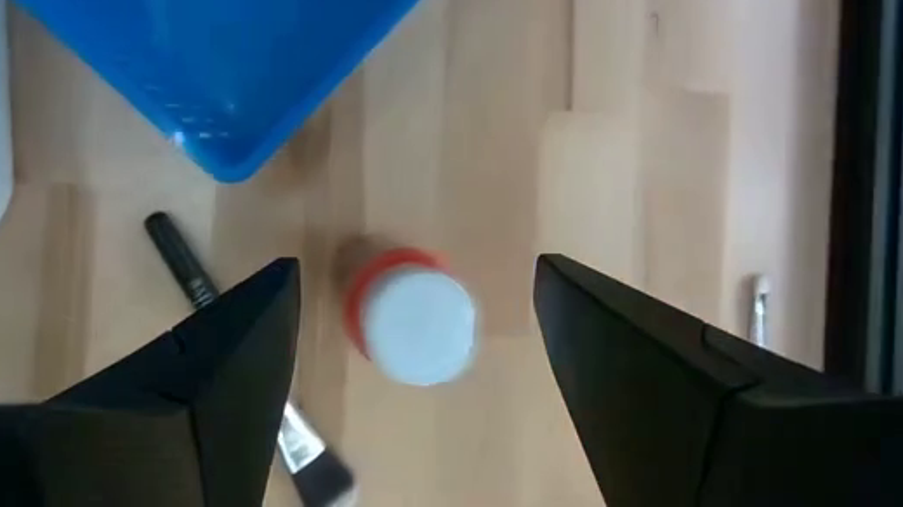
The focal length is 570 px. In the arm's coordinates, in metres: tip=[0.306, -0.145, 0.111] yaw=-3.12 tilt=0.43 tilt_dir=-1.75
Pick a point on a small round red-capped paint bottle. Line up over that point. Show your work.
Small round red-capped paint bottle: at (408, 315)
Going straight down, the gripper lands at: (413, 276)
Offset right in the image ≈ 0.000 m
Offset up in the image ≈ -0.009 m
Image right, in the arm's axes = (cos(yaw), sin(yaw)) = (cos(-3.12), sin(-3.12)) = (-1.000, -0.022)
Image up, in the arm's axes = (-sin(yaw), cos(yaw)) = (0.022, -1.000)
Move = offset right × image right + offset up × image up = 0.000 × (-1.000, -0.022) + (-0.009) × (0.022, -1.000) = (0.000, 0.009) m
New position = tip + move = (0.306, -0.145) + (0.000, 0.009) = (0.306, -0.136) m
Length of the move = √(0.000² + 0.009²) = 0.009 m
Lined up before moving (within 0.02 m)? 0.009 < 0.02, so yes
